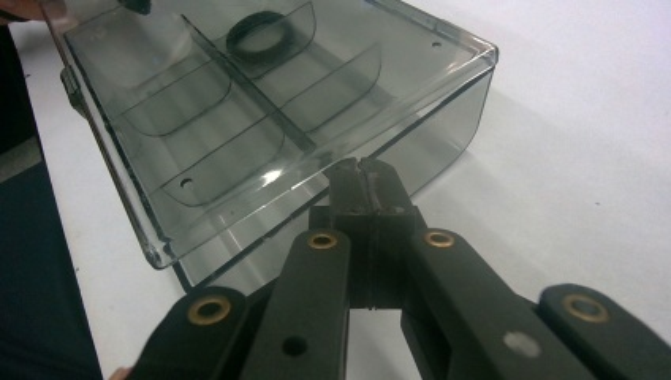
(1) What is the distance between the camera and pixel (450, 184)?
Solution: 14.6 centimeters, roughly.
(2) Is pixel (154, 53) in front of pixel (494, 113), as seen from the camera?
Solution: nope
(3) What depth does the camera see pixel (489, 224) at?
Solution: Its depth is about 13.4 centimeters.
